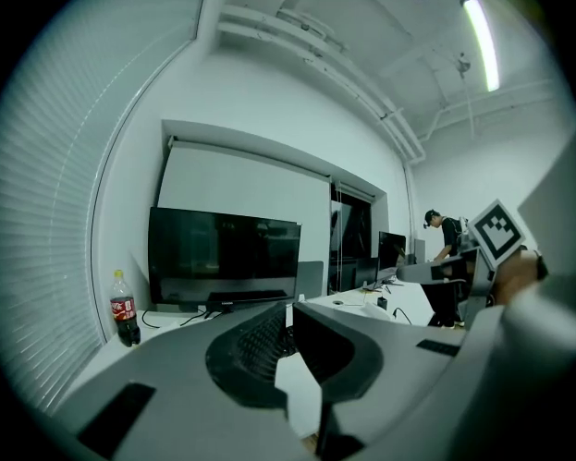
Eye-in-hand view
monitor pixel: 223,256
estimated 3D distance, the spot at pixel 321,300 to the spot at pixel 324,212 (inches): 28.5
